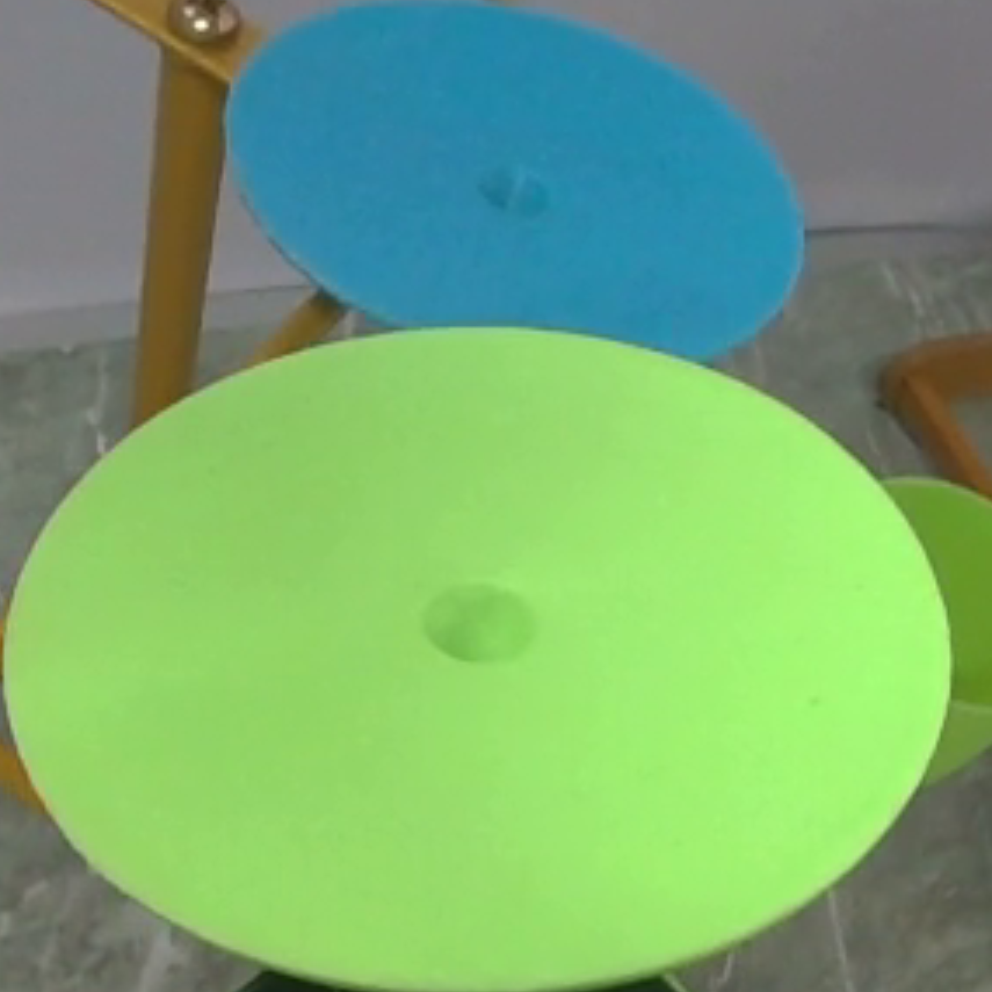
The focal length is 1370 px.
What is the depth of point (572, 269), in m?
0.166
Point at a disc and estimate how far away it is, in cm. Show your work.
Position in the image: (471, 659)
Edges: (5, 663), (948, 663)
Span in pixels = 948 - 5 = 943 px
Physical span ≈ 7.1 cm
Distance from the camera = focal length * physical span / span in pixels = 1370 * 7.1 / 943 = 10.3 cm
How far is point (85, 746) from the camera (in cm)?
9.5
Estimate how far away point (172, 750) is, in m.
0.095
